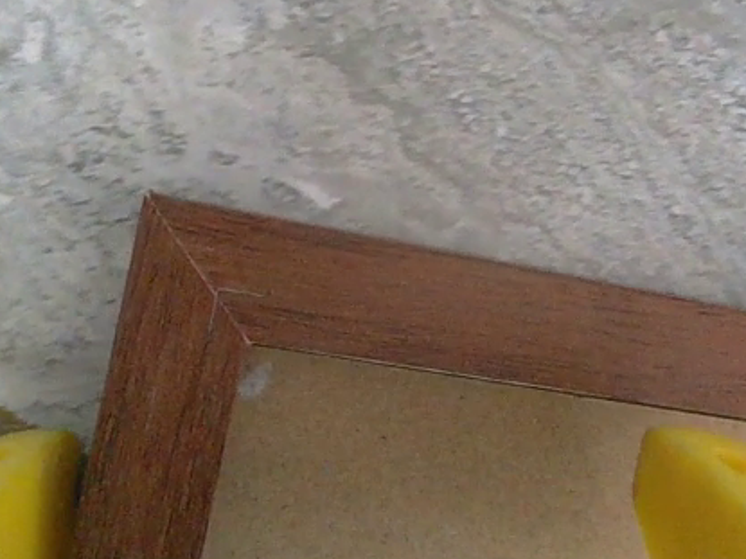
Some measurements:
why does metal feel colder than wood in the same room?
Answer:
metal conducts heat away from your hand faster than wood does.
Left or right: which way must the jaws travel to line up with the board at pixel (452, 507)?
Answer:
Right.
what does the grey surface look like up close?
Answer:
it has a mottled, stone-like pattern with lighter and darker grey patches.
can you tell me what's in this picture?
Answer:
the corner of a brown wood-look frame with a tan panel inside sits on a mottled grey surface, with two yellow gripper fingertips at the lower edges.
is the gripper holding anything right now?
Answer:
it doesn't look like it's gripping anything
